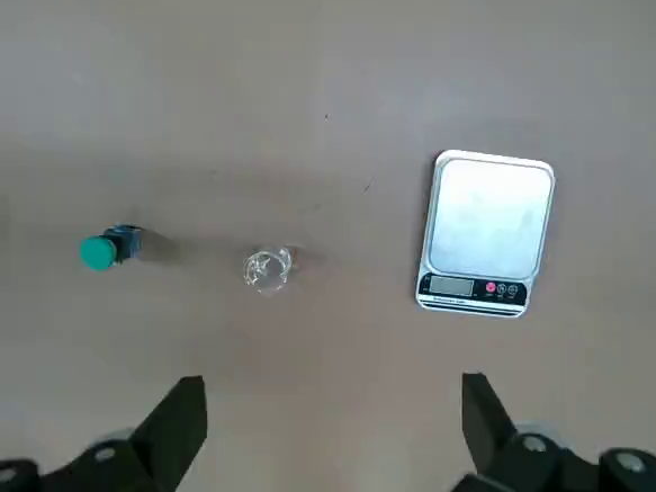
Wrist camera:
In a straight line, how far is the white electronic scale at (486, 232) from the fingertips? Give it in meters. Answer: 0.409 m
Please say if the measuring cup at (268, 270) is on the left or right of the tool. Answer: Left
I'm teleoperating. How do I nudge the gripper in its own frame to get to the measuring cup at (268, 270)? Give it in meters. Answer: Left: 0.114 m; down: 0.054 m; forward: 0.406 m
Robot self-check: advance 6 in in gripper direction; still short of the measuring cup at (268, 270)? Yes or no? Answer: Yes
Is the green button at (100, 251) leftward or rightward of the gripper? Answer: Left
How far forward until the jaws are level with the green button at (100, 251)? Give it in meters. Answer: 0.324 m
